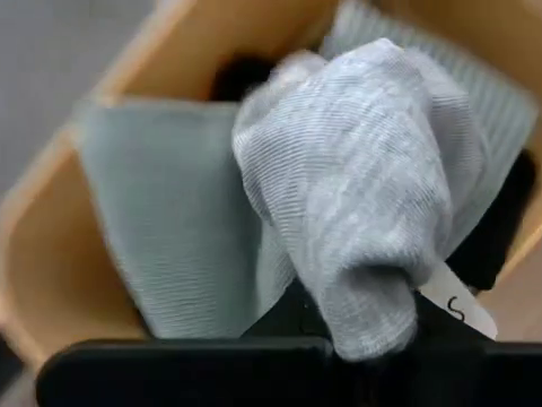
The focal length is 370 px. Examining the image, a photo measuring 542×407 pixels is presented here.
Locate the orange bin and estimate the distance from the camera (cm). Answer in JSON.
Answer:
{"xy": [35, 237], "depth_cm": 13.0}

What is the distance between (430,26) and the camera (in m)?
0.154

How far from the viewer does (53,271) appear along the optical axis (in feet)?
0.446

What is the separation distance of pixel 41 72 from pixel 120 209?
116.7 cm

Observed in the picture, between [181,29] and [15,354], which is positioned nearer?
[181,29]

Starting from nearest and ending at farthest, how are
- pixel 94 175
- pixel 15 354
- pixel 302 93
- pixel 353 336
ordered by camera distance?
pixel 353 336
pixel 302 93
pixel 94 175
pixel 15 354

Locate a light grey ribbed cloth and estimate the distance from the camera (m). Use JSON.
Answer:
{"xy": [363, 169], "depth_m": 0.074}

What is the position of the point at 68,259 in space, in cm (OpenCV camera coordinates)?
(-7.3, 2.0, 14.0)

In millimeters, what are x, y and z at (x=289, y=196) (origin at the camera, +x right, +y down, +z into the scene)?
(4, -2, 82)

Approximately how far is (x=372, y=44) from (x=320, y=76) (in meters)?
0.016

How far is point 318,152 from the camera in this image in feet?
0.259

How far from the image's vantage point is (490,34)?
5.43 inches

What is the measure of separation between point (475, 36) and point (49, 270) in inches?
7.34

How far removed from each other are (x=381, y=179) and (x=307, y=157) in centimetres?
1.7

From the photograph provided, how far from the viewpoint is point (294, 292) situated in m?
0.075

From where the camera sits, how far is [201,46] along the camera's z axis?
0.430 ft

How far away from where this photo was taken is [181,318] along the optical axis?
11.8cm

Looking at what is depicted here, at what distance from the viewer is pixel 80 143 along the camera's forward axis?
0.114 m
